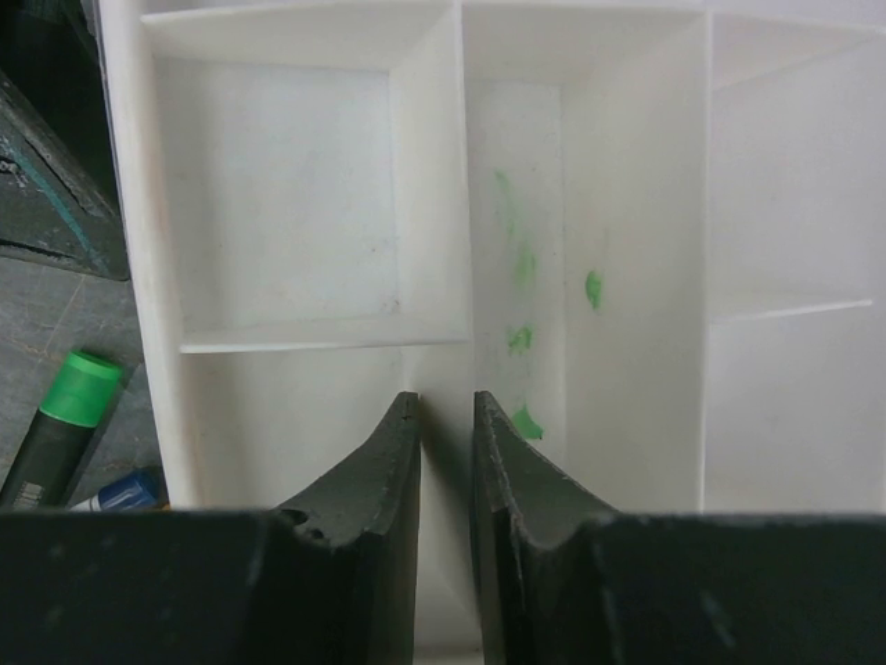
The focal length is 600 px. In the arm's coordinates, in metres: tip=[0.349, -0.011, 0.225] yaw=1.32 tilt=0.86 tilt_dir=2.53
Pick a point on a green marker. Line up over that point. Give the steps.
Green marker: pixel (39, 484)
Where the gripper would land: (447, 401)
Offset right in the picture ≈ -0.135 m
Offset up in the picture ≈ -0.072 m
Picture right, in the arm's axes = (cos(yaw), sin(yaw)) = (cos(1.32), sin(1.32)) = (0.248, 0.969)
Picture up, in the arm's axes = (-sin(yaw), cos(yaw)) = (-0.969, 0.248)
Move = offset right × picture right + offset up × picture up = -0.135 × (0.248, 0.969) + (-0.072) × (-0.969, 0.248) = (0.036, -0.149) m
Target = tip + move = (0.349, -0.011) + (0.036, -0.149) = (0.385, -0.160) m
Distance to move = √(0.036² + (-0.149)²) = 0.153 m
Already lined up (within 0.02 m)? 0.153 ≥ 0.02, so no
